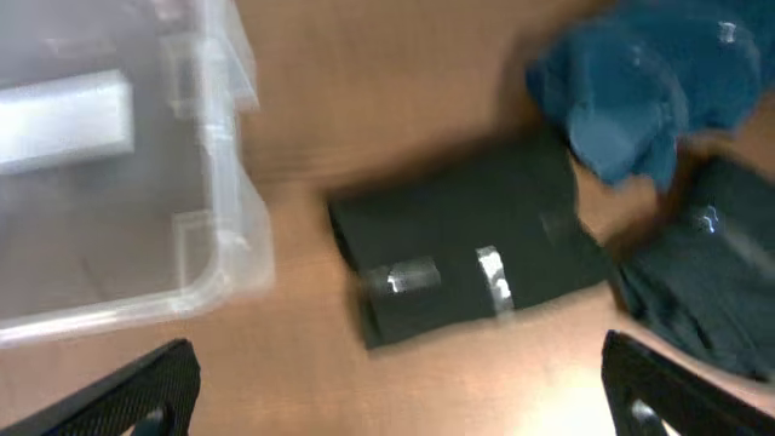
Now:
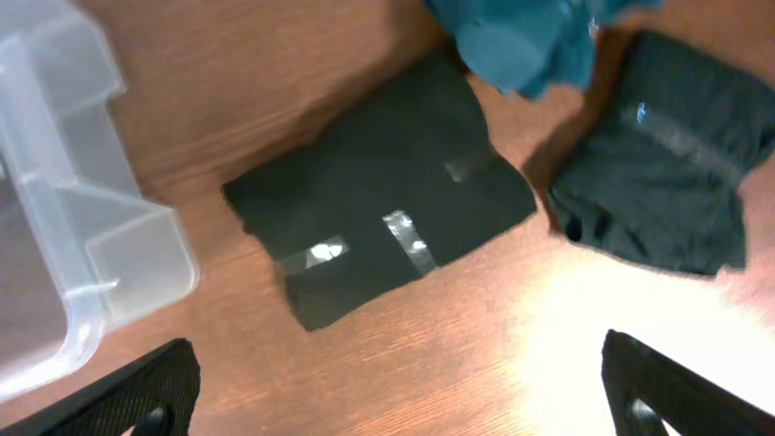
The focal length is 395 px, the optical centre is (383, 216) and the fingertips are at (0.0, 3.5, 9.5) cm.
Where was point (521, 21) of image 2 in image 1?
[621, 113]
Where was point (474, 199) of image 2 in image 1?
[557, 253]
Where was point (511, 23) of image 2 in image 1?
[613, 113]
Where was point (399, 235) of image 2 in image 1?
[487, 268]
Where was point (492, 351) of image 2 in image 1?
[539, 412]
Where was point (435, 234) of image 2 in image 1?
[519, 276]
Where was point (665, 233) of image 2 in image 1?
[729, 326]
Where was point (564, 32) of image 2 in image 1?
[655, 131]
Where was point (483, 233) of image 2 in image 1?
[562, 286]
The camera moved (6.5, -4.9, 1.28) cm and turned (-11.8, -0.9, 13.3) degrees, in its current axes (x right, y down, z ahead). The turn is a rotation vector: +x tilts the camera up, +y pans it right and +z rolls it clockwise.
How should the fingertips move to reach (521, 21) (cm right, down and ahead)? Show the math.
In image 1: (621, 113)
Lens distortion: small
Without the rotation = (621, 113) rotated by (11.8, 0.9, -13.3) degrees = (610, -42)
Disparity in x = 610 - 521 = 89 px
Pixels from centre = 610 - 383 = 227 px
Depth = (focal length × move right - pixels from centre × move ahead) / disparity = (395 × 6.5 - 227 × 1.28) / 89 = (2567.5 - 290.56) / 89 = 2276.94 / 89 = 25.6 cm
Right of the camera ≈ 9.0 cm
Down from the camera ≈ -12.8 cm
From the fingertips = (right, down, depth) - fingertips = (9.0, -12.8, 25.6) - (0.0, 3.5, 9.5) = (9.0, -16.3, 16.1) cm
If I closed now, would that point be between the fingertips? no
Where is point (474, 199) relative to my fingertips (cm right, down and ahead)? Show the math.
In image 1: (557, 253)
Lens distortion: small
Without the rotation = (557, 253) rotated by (11.8, 0.9, -13.3) degrees = (561, 129)
Disparity in x = 561 - 474 = 87 px
Pixels from centre = 561 - 383 = 178 px
Depth = (focal length × move right - pixels from centre × move ahead) / disparity = (395 × 6.5 - 178 × 1.28) / 87 = (2567.5 - 227.84) / 87 = 2339.66 / 87 = 26.9 cm
Right of the camera = (x - centre x) × depth / focal length = (474 - 383) × 26.9 / 395 = 6.2 cm
Down from the camera = (y - centre y) × depth / focal length = (199 - 216) × 26.9 / 395 = -1.2 cm
From the fingertips = (right, down, depth) - fingertips = (6.2, -1.2, 26.9) - (0.0, 3.5, 9.5) = (6.2, -4.7, 17.4) cm
If I closed now, would that point be between the fingertips? no
